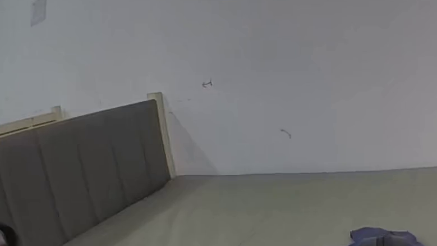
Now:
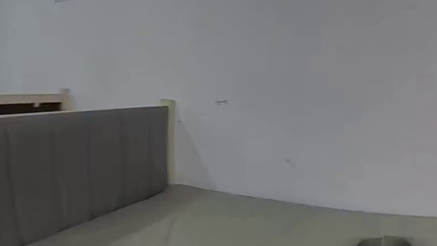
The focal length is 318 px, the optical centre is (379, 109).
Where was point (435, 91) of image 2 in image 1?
[423, 33]
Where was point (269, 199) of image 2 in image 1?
[271, 174]
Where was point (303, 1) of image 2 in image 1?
out of view
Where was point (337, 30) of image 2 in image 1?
out of view
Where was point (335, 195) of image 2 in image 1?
[337, 158]
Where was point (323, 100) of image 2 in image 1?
[309, 62]
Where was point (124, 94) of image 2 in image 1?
[114, 98]
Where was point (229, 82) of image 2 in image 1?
[212, 63]
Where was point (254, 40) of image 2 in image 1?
[229, 14]
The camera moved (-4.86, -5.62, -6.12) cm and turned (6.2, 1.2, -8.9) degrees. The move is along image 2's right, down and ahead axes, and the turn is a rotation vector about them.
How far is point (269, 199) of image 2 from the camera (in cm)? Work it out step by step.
In image 1: (271, 174)
Lens distortion: too large to triangulate
Depth: about 125.9 cm
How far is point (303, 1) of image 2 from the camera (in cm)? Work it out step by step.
In image 1: out of view, so can't triangulate
Depth: about 122.9 cm
